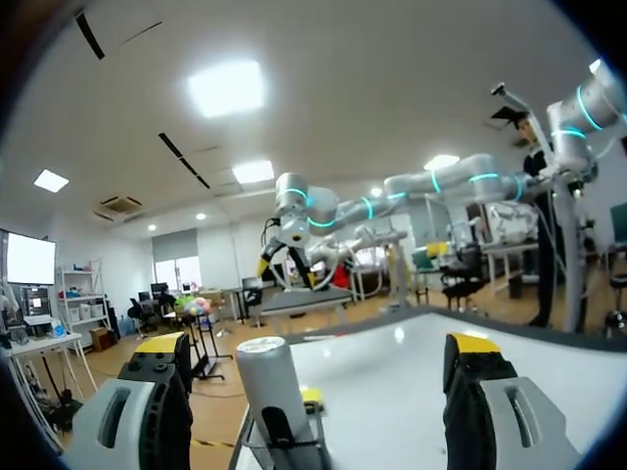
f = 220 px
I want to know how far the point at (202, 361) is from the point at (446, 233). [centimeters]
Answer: 561.4 cm or so.
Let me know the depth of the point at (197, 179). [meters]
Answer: 3.012 m from the camera.
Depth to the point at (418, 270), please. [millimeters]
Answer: Roughly 2428 mm.
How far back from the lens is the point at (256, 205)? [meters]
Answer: Roughly 4.597 m from the viewpoint.
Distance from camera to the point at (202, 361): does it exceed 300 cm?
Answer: nope
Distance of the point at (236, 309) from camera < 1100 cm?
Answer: yep
